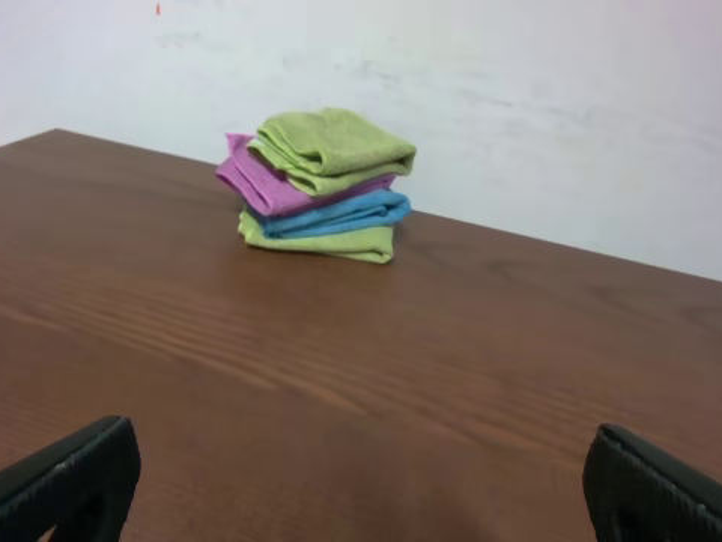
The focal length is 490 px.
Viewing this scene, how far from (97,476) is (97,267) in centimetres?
38.4

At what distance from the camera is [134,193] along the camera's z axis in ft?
1.807

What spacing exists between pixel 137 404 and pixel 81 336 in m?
0.081

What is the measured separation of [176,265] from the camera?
0.438 meters

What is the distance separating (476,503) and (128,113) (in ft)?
2.196

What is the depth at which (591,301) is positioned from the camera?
498 millimetres

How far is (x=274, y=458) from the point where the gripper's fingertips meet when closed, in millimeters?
210

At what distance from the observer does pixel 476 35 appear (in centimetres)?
55.3

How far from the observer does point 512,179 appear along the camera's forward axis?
2.013 feet

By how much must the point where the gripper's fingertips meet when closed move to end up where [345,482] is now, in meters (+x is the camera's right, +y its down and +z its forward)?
(-0.008, 0.087, 0.184)

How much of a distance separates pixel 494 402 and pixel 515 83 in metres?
0.387

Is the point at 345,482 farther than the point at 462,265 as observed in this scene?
No

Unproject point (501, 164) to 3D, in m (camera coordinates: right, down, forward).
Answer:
(0.175, -0.132, 0.608)

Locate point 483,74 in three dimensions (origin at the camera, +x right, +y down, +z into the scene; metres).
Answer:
(0.143, -0.229, 0.569)

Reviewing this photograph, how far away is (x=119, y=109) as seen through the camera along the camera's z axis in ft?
2.254

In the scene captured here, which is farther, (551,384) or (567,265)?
(567,265)

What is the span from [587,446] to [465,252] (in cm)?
26.4

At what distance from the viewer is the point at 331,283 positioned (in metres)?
0.453

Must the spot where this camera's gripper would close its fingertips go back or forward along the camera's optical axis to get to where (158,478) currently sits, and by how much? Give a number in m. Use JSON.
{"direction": "forward", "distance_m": 0.168}

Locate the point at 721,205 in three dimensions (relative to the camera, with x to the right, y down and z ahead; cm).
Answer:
(42.6, -7.7, 57.3)

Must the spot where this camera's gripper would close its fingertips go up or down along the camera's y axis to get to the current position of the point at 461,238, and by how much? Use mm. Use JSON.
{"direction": "up", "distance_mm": 72}

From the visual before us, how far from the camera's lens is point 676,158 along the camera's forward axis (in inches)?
22.16

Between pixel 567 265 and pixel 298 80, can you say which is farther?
pixel 298 80

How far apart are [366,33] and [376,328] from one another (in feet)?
1.218

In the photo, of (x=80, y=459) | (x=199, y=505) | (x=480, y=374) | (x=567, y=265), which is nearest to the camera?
(x=80, y=459)

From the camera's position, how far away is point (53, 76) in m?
0.687

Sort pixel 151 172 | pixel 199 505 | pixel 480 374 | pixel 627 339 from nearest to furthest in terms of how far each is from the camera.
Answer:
pixel 199 505, pixel 480 374, pixel 627 339, pixel 151 172
